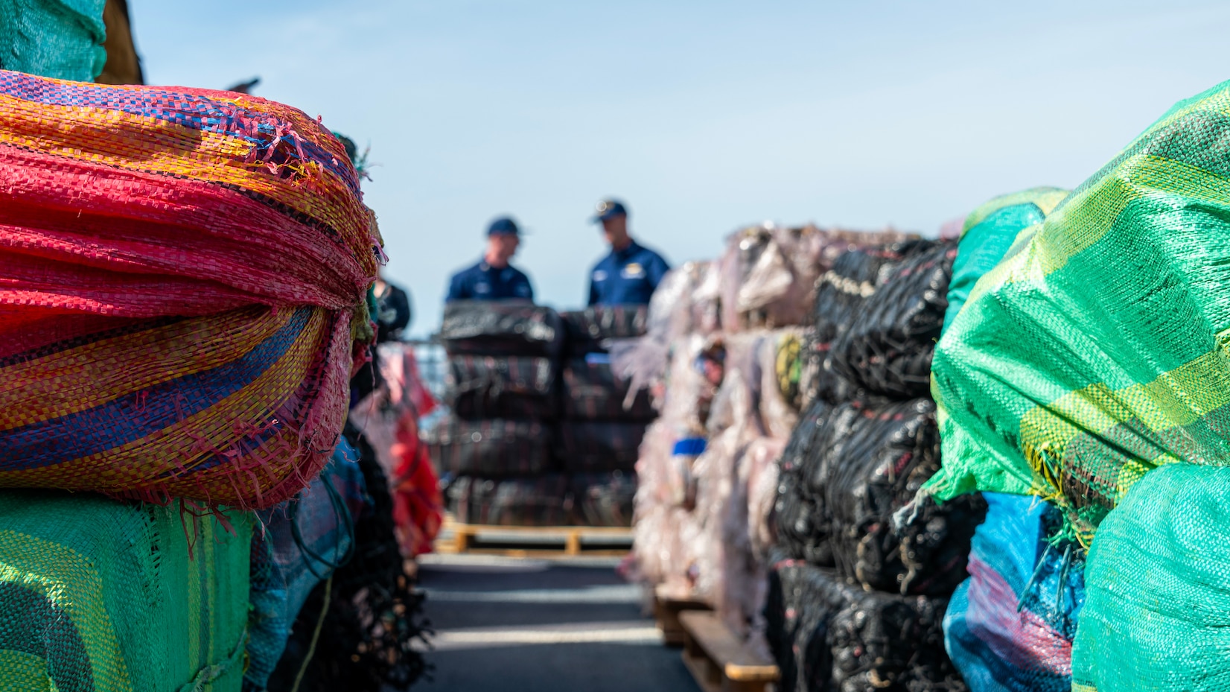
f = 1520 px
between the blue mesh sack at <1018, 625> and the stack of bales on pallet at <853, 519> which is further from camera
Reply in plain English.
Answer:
That would be the stack of bales on pallet.
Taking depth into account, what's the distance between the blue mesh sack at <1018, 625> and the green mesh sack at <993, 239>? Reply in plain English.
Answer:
Close to 0.81 m.
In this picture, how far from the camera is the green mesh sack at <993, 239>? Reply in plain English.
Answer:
I'd say 3.18 m.
